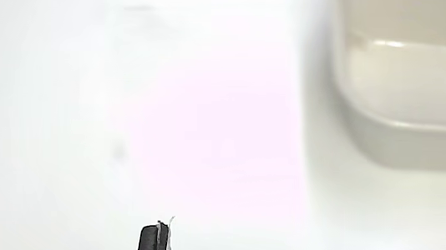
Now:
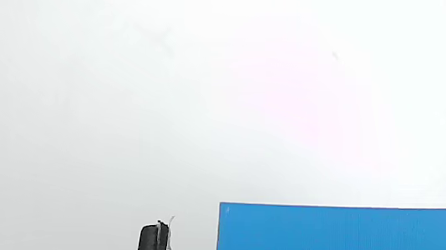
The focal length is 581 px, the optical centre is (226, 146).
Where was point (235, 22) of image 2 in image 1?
[122, 247]
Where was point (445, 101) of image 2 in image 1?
out of view
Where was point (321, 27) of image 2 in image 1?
[180, 248]
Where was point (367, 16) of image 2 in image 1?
[216, 236]
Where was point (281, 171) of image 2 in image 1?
out of view
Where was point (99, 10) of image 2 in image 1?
[36, 234]
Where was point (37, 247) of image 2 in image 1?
out of view
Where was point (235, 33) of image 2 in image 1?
out of view
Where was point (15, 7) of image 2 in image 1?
out of view
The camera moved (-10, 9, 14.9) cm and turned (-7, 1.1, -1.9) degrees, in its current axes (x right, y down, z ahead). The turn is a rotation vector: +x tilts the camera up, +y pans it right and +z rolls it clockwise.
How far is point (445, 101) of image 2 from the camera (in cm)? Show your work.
Same point in image 1: out of view, so can't triangulate
Estimated depth ~ 29.4 cm
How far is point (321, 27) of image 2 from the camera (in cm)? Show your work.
Same point in image 1: (180, 248)
Lens distortion: too large to triangulate
Estimated depth ~ 31.1 cm
